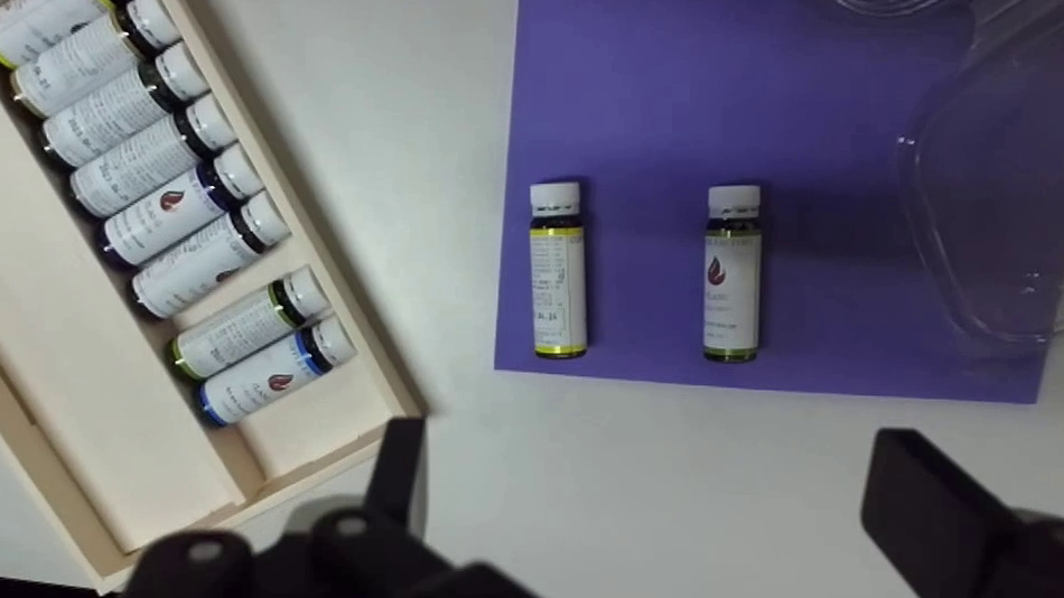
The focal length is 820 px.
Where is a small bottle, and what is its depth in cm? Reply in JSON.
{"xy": [734, 226], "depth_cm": 35.8}
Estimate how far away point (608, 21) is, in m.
0.361
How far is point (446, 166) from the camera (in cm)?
37.8
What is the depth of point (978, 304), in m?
0.382
